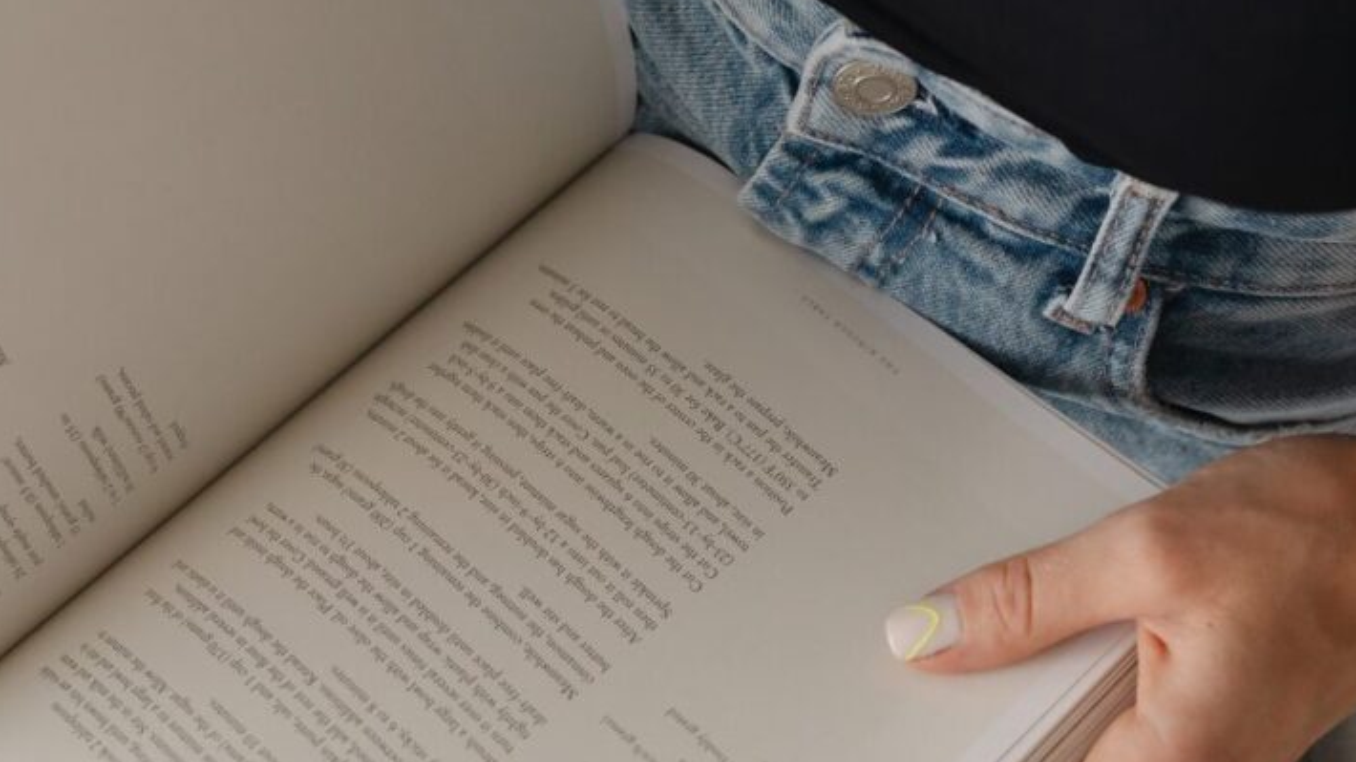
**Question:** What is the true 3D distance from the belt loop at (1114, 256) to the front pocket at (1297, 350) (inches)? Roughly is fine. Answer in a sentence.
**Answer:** The Euclidean distance from the belt loop at (1114, 256) to the front pocket at (1297, 350) measures 3 in.

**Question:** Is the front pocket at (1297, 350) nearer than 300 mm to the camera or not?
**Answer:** nope

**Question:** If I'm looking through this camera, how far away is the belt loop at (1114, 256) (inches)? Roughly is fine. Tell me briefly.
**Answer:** The depth of the belt loop at (1114, 256) is 21 in.

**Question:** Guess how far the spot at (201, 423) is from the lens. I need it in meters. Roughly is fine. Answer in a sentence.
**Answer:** From the viewpoint of this photo, the spot at (201, 423) is 0.53 m away.

